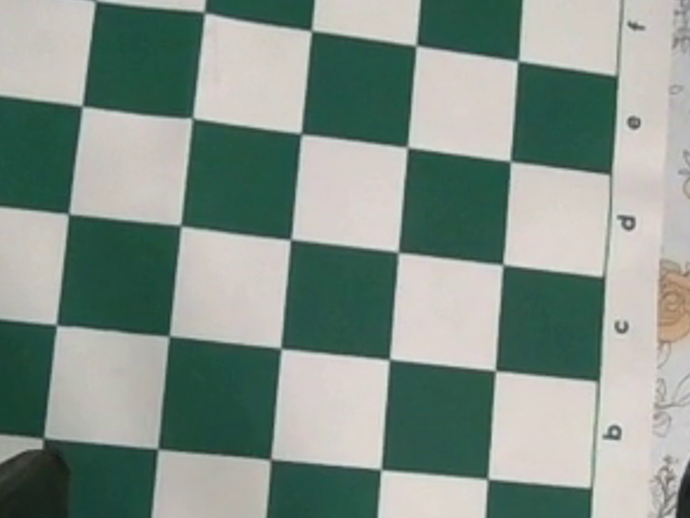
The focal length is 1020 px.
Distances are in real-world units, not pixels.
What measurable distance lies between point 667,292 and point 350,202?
118mm

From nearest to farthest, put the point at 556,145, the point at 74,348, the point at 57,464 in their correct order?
the point at 57,464 < the point at 74,348 < the point at 556,145

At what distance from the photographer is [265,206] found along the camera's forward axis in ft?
1.142

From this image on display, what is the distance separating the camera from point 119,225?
342 mm

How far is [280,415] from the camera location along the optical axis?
33.7cm

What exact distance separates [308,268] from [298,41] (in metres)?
0.079

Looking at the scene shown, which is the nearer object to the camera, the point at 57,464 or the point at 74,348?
the point at 57,464

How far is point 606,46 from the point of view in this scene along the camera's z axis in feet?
1.219

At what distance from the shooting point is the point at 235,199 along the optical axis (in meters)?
0.347

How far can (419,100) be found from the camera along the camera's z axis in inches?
14.18

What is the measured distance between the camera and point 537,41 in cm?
36.9

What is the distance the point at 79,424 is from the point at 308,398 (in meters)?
0.075

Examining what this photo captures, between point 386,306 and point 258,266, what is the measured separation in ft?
0.148

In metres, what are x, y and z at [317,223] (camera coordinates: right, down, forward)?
(-0.009, -0.011, 0.349)

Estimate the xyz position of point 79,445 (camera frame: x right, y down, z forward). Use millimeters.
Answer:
(-86, 61, 328)

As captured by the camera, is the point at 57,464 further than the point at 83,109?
No

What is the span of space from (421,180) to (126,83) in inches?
4.13

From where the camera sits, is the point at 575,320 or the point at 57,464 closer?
the point at 57,464

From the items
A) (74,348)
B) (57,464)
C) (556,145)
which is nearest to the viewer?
(57,464)

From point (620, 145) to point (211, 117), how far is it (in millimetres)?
145

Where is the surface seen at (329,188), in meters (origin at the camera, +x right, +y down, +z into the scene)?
(-0.005, -0.024, 0.352)

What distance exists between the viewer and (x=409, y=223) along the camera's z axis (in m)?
0.352

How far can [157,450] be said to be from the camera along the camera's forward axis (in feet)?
1.084
